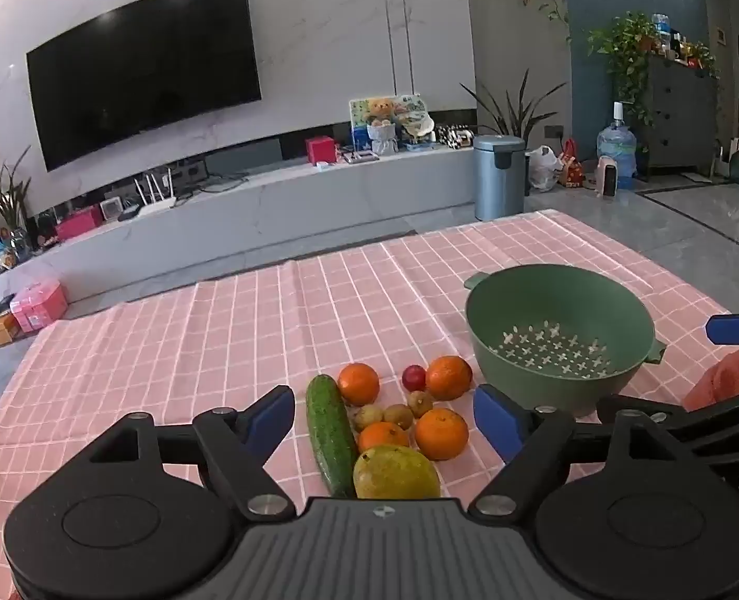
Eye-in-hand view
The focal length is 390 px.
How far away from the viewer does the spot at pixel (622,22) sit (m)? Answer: 1.718 meters
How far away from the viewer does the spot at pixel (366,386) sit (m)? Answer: 0.370 meters
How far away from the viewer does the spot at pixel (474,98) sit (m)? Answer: 1.955 meters
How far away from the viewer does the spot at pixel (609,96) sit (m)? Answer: 2.068 meters
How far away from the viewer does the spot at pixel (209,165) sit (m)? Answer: 1.812 meters
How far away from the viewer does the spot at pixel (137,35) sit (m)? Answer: 1.256 meters
